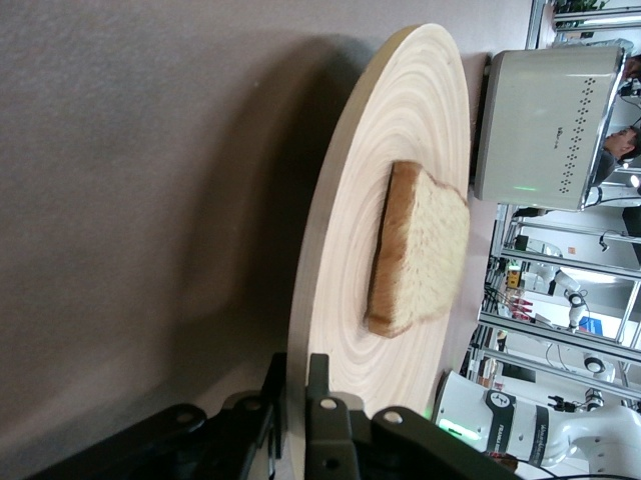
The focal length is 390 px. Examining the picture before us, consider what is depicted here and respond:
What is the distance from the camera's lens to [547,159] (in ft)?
1.985

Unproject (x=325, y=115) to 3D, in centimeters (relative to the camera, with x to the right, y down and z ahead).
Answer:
(0.1, -6.7, 20.3)

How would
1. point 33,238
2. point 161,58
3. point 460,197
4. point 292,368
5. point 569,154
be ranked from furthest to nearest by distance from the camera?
point 569,154
point 460,197
point 292,368
point 161,58
point 33,238

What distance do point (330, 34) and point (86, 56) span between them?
128 millimetres

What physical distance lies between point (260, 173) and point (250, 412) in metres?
0.094

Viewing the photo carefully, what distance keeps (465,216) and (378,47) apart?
6.59 inches

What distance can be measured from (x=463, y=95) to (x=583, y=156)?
0.402m

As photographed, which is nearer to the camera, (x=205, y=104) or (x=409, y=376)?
(x=205, y=104)

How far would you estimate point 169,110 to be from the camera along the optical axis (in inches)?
4.70

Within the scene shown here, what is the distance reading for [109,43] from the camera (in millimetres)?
100

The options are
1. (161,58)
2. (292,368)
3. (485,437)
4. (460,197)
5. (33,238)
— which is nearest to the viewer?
(33,238)

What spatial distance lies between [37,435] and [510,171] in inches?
26.93

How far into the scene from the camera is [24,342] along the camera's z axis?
95mm

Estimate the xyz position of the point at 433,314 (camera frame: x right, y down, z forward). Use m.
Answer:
(0.091, 0.059, 0.323)

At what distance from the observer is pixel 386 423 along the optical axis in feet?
0.354

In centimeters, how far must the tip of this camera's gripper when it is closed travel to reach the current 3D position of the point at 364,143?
13.2

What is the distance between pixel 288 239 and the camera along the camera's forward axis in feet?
0.632

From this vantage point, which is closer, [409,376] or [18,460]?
[18,460]

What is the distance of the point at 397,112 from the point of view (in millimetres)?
238

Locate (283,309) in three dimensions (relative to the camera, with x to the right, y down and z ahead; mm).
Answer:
(-20, 34, 200)

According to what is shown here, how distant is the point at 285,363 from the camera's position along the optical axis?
0.150m

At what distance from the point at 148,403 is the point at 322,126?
147 millimetres

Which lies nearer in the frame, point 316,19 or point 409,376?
point 316,19

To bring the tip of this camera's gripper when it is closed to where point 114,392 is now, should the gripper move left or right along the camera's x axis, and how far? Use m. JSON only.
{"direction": "left", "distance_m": 0.055}

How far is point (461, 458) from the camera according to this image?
93 millimetres

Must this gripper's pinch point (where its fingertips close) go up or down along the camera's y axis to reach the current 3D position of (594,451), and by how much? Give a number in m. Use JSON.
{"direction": "down", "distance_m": 0.330}

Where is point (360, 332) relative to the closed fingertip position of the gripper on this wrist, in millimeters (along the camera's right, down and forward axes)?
(34, -4, 90)
